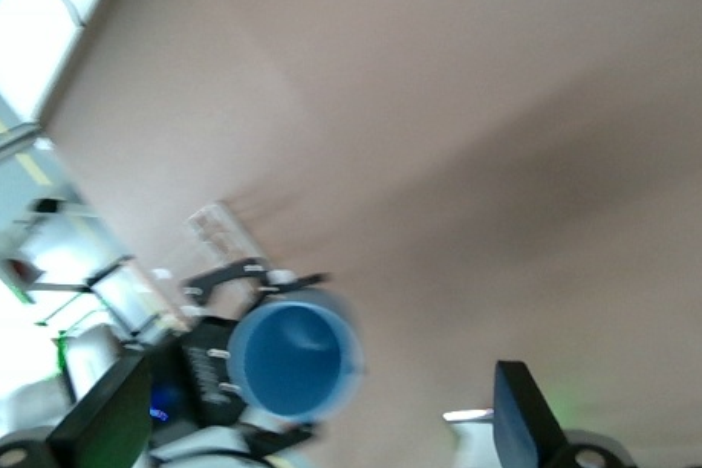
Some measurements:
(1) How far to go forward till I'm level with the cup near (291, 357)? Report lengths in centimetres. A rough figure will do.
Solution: ~22 cm.
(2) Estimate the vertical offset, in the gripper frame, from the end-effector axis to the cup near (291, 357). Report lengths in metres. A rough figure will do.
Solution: 0.10 m down.
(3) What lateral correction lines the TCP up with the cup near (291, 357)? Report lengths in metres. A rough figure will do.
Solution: 0.04 m left.
